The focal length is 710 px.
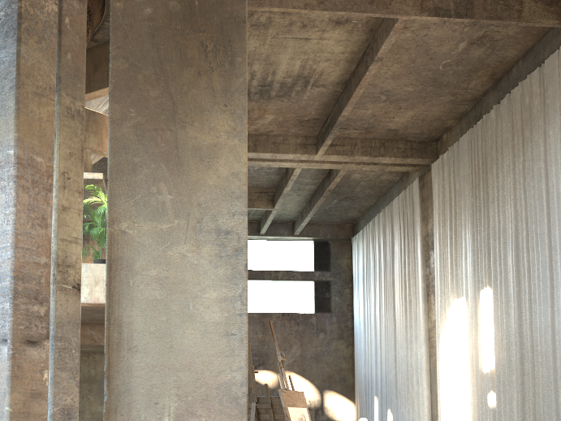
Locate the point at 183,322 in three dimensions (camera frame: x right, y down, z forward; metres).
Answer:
(-0.74, 0.84, 5.38)

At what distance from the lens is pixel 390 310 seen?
80.8 ft

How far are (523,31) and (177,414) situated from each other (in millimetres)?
13591

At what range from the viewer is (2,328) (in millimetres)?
4469

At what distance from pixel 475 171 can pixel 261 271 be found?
42.0 feet

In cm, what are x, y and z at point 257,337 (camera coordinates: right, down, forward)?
(-91, 519, 2907)

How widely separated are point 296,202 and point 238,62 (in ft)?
70.9

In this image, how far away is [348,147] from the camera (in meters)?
21.6

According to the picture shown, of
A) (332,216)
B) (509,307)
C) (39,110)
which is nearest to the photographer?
(39,110)

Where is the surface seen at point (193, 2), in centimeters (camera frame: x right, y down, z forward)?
(-71, -165, 613)

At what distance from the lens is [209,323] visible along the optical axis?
5413mm

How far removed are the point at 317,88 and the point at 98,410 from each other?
15.8 metres

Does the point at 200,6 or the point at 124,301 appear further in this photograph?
the point at 200,6

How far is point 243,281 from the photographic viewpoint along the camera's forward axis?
5552 mm

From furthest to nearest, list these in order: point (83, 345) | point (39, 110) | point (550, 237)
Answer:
point (83, 345) > point (550, 237) > point (39, 110)

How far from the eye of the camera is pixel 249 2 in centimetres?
1402

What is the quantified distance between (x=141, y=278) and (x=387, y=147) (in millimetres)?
17049

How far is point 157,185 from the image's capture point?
5653 mm

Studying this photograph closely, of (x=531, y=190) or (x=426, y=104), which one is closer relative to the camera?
(x=531, y=190)

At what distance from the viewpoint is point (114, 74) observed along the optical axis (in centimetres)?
585

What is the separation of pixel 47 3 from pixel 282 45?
38.0 feet

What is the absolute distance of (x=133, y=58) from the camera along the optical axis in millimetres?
5908

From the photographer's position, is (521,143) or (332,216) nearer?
(521,143)
